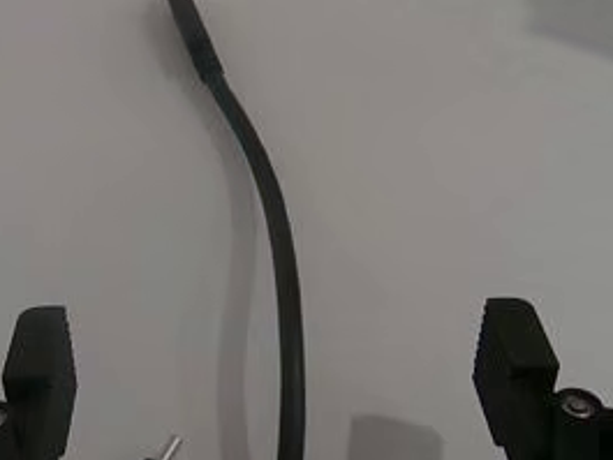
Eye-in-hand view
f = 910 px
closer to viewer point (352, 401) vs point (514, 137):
Point (352, 401).
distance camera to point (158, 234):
24 centimetres.
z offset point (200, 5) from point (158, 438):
8 centimetres.
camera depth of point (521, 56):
28 centimetres.
